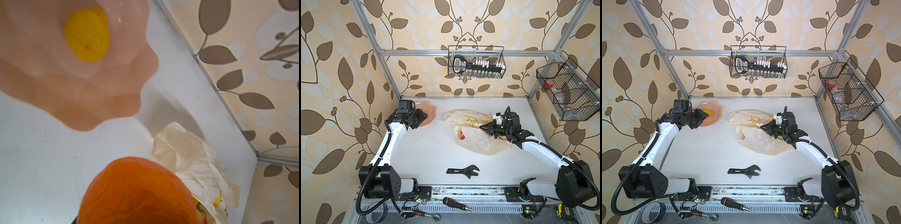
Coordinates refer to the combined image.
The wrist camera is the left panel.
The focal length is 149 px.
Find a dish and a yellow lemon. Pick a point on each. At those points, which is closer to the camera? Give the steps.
Dish: pixel (62, 92), depth ≈ 23.3 cm
Yellow lemon: pixel (86, 35), depth ≈ 21.1 cm
Depths: 21.1 < 23.3
Closer to the camera: yellow lemon
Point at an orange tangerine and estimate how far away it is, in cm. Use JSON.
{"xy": [138, 211], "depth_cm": 6.1}
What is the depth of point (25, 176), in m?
0.227
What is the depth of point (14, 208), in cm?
22.1
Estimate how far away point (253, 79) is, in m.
0.452
